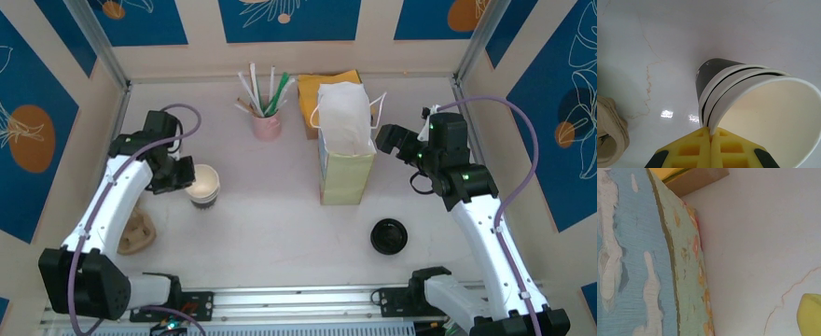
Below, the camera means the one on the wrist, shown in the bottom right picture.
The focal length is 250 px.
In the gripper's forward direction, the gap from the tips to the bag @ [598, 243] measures 59 mm.
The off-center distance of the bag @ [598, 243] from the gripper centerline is 47 mm to the left.
